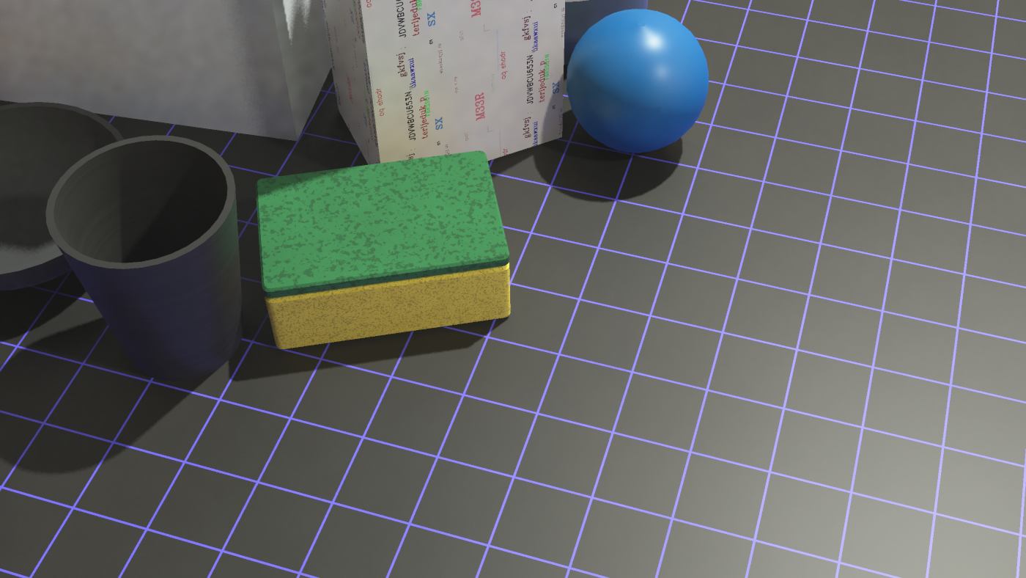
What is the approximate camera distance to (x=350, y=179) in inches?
22.58

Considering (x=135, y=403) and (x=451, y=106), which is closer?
(x=135, y=403)

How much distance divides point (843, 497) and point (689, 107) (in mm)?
194

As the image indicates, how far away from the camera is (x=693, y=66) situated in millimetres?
600

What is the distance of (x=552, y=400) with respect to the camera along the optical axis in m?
0.545

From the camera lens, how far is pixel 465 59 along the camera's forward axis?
1.919 feet

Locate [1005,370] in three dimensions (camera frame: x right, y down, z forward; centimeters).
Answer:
(20.7, 3.4, 55.3)

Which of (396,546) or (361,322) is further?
(361,322)

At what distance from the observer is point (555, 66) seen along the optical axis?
611 mm

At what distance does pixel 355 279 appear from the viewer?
53.7 cm

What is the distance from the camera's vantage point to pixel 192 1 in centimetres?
59.5

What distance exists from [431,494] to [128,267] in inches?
5.68

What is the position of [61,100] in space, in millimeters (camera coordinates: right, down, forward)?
(-228, -95, 662)

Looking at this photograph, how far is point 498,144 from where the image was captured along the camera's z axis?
2.076ft

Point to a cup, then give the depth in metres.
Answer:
(151,220), 0.554 metres

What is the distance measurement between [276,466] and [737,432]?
7.33 inches

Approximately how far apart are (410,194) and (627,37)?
124 millimetres

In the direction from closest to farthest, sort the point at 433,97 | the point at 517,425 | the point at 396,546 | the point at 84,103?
the point at 396,546 < the point at 517,425 < the point at 433,97 < the point at 84,103
